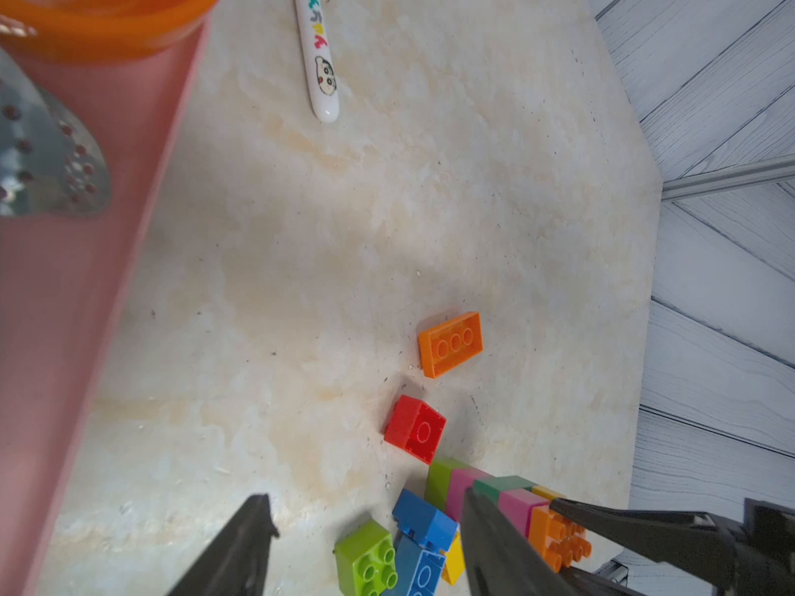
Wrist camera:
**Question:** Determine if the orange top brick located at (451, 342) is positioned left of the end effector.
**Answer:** no

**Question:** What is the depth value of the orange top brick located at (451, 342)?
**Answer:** approx. 0.258 m

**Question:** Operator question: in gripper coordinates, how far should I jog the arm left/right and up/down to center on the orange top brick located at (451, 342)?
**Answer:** right 0.072 m; down 0.046 m

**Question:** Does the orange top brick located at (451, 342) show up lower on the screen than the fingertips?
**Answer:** no

